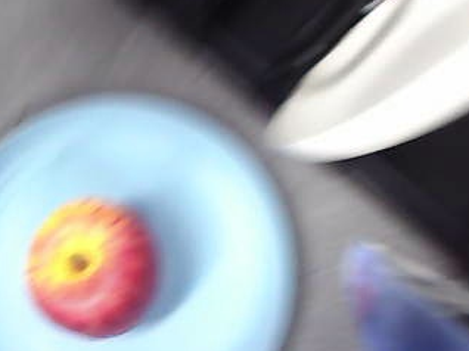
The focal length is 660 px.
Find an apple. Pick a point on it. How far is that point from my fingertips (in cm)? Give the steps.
Where the fingertips would meet: at (148, 260), depth ≈ 13.4 cm
Apple: at (93, 258), depth ≈ 32.6 cm
Ahead = object depth - fingertip depth = 32.6 - 13.4 = 19.2 cm
Right of the fingertips ≈ -2.7 cm
Down from the fingertips ≈ 3.6 cm
Distance = sqrt(ahead^2 + right^2 + down^2) = sqrt(19.2^2 + (-2.7)^2 + 3.6^2) = 19.7 cm
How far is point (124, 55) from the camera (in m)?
0.446
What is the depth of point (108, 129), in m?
0.413
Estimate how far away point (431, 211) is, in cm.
37.8
